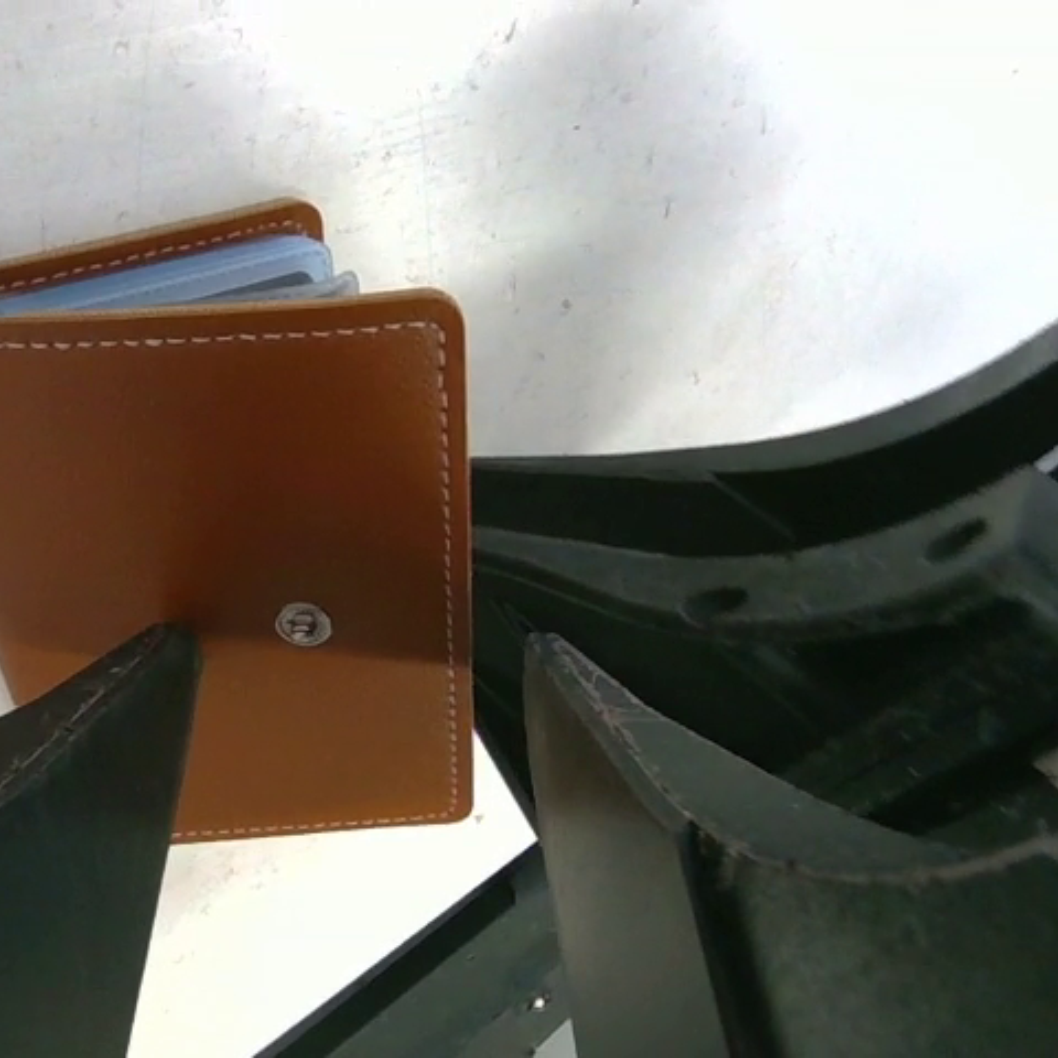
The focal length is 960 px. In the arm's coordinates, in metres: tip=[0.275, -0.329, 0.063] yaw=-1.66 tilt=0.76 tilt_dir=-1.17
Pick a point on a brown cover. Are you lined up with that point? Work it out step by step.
Brown cover: pixel (195, 457)
Spot straight below the gripper: (346, 643)
Error right in the picture ≈ -0.016 m
Error up in the picture ≈ 0.033 m
Picture right, in the arm's axes = (cos(yaw), sin(yaw)) = (cos(-1.66), sin(-1.66)) = (-0.089, -0.996)
Picture up, in the arm's axes = (-sin(yaw), cos(yaw)) = (0.996, -0.089)
Move = error right · picture right + error up · picture up = -0.016 · (-0.089, -0.996) + 0.033 · (0.996, -0.089) = (0.034, 0.013) m
New position = tip + move = (0.275, -0.329) + (0.034, 0.013) = (0.309, -0.316) m
Distance to move = √(0.034² + 0.013²) = 0.036 m
Lined up (within 0.02 m)? 0.036 ≥ 0.02, so no
